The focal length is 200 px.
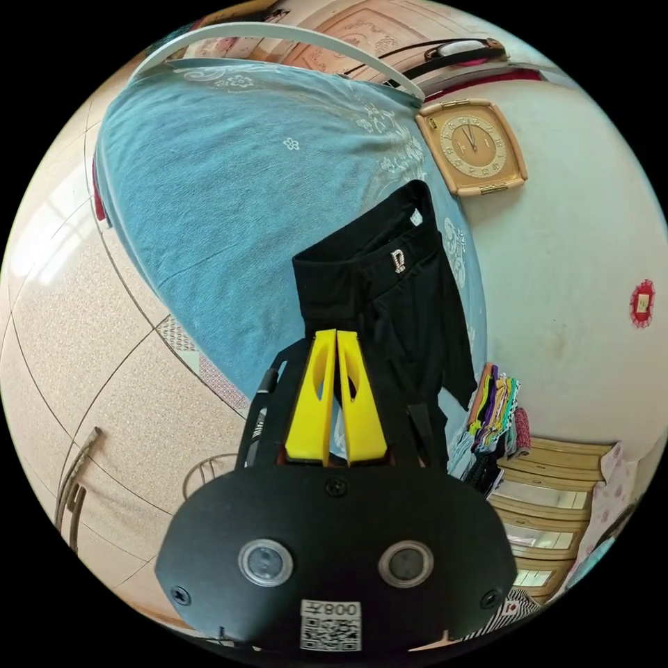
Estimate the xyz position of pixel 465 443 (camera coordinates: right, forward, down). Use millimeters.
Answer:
(830, 990, 665)

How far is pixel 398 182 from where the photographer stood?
1.325 ft

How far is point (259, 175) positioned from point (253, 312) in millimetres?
190

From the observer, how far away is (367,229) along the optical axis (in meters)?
0.31

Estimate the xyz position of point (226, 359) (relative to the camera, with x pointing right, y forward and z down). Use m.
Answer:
(-0.132, 0.213, 0.024)

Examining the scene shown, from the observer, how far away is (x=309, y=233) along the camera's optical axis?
258mm

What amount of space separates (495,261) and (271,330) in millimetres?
1324

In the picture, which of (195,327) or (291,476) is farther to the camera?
(195,327)

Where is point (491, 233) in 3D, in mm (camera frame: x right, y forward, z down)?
(890, 811, -608)

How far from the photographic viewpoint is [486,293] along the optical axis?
1079 millimetres

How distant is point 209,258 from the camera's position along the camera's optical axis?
0.18 m

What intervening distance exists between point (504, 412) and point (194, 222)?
170.8 centimetres

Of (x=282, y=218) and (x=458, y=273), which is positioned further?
(x=458, y=273)

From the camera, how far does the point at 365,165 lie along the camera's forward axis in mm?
323

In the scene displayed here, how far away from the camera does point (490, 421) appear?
101.5 centimetres

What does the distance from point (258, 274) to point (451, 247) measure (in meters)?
0.77

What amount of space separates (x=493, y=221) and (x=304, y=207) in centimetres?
115.1

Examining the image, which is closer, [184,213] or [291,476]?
[291,476]

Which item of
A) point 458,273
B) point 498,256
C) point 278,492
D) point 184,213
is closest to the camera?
point 278,492

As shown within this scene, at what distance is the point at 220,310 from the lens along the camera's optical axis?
199 millimetres

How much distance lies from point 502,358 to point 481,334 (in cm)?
49.2

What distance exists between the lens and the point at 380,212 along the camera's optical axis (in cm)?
33.3

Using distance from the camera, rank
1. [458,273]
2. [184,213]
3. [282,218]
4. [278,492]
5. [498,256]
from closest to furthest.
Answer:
[278,492] → [184,213] → [282,218] → [458,273] → [498,256]
